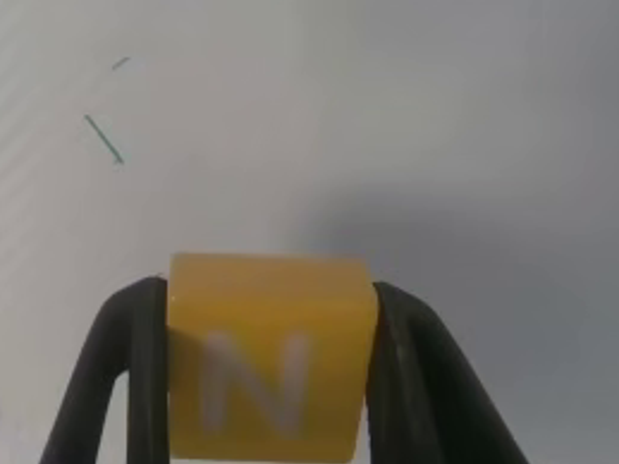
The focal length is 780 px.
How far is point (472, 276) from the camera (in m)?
0.19
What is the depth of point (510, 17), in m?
0.16
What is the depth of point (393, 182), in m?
0.18
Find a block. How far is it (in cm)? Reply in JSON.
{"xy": [268, 314], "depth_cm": 11.1}
